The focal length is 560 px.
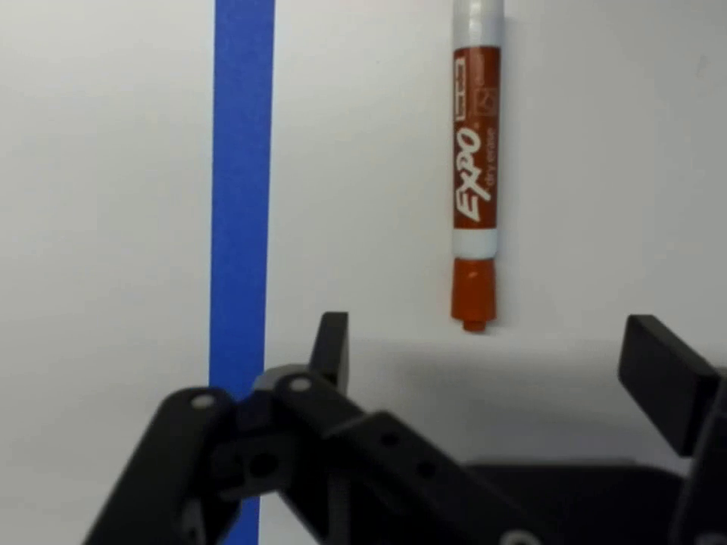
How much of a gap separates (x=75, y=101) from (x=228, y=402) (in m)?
0.18

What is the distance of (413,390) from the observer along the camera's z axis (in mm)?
233

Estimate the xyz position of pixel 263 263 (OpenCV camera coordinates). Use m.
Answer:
(-0.042, -0.004, 0.233)

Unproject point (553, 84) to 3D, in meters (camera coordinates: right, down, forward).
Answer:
(0.072, -0.072, 0.211)

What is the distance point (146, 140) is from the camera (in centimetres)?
23.1

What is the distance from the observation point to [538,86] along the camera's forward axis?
21.1 cm

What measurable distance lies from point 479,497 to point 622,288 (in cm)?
16.9

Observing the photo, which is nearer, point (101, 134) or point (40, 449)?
point (101, 134)

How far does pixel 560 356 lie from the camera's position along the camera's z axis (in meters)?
0.23

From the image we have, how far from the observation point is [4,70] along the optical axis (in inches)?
9.15

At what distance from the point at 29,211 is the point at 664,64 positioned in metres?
0.26

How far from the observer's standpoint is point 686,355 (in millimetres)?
129

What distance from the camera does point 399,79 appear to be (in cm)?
21.6

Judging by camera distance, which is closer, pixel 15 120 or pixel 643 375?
pixel 643 375

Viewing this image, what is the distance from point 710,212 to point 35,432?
0.30m

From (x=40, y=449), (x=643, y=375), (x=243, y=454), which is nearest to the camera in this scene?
(x=243, y=454)

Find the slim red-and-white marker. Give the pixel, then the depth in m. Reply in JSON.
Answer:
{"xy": [475, 166], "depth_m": 0.208}

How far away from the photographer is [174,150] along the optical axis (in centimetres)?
23.0
